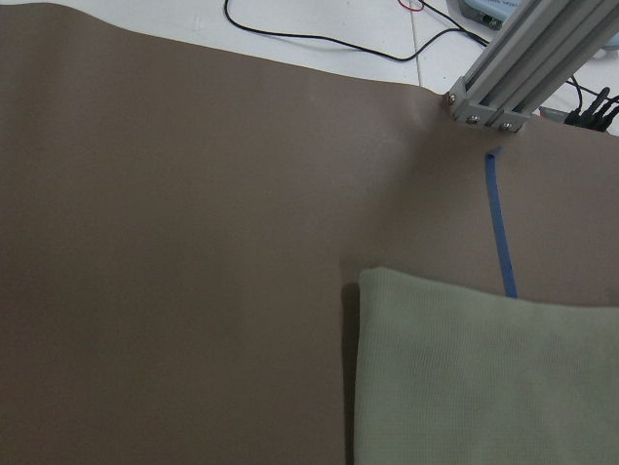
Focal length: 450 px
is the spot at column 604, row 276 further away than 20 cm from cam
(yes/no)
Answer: Yes
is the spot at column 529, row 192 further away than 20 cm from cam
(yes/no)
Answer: Yes
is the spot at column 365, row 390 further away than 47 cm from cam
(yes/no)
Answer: No
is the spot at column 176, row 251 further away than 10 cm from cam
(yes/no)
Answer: Yes
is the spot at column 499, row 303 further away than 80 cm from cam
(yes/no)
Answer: No
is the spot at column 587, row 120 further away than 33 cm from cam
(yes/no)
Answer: Yes
